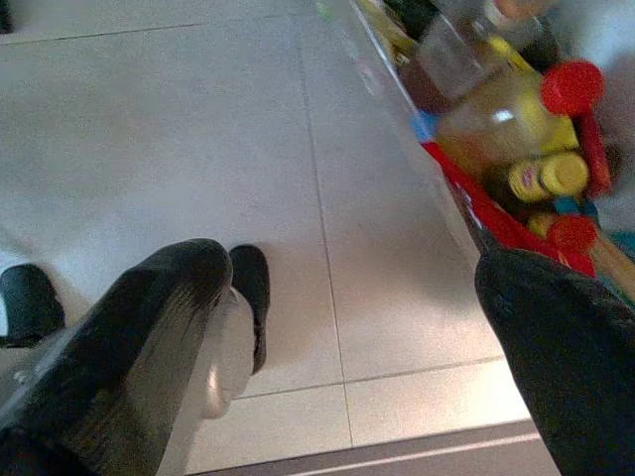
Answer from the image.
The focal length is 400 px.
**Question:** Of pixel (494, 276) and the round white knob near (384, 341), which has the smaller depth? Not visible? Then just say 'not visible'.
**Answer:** not visible

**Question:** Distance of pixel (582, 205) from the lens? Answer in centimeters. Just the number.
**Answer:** 38.5

